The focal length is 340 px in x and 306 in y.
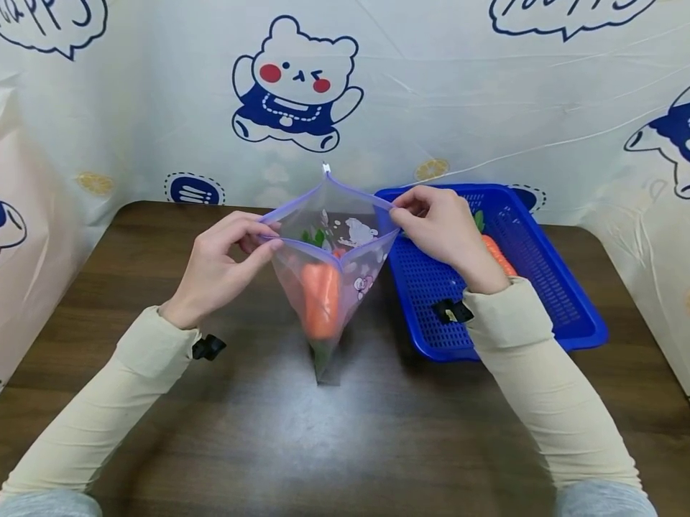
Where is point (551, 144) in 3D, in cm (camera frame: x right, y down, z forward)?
(33.5, -20.7, 56.7)

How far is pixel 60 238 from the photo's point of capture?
0.563 m

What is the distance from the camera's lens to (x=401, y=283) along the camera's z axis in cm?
49.1

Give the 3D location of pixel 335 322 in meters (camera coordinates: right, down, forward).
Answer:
(-0.014, 0.098, 0.460)

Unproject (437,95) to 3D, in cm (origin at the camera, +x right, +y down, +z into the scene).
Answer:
(13.0, -25.6, 48.4)

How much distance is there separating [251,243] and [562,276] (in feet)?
1.510

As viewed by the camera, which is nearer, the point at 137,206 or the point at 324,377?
the point at 324,377

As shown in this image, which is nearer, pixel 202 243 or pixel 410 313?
pixel 202 243

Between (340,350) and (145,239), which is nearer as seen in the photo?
(340,350)

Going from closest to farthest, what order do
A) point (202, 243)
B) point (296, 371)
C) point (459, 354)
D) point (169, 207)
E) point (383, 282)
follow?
1. point (202, 243)
2. point (459, 354)
3. point (296, 371)
4. point (383, 282)
5. point (169, 207)

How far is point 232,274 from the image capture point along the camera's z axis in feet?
1.061

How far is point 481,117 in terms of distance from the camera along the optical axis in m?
0.519

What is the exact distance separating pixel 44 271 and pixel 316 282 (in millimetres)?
435

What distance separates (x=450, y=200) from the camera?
34.2cm

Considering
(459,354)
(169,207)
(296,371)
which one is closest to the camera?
(459,354)

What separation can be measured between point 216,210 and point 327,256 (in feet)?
1.639

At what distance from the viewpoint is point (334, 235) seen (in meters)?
0.483

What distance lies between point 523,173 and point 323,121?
37.7cm

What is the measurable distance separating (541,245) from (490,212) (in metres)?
0.130

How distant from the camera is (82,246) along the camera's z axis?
0.648 m

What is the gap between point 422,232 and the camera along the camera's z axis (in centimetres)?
34.1

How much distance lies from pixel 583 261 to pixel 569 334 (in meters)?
0.274

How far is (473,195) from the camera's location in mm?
678
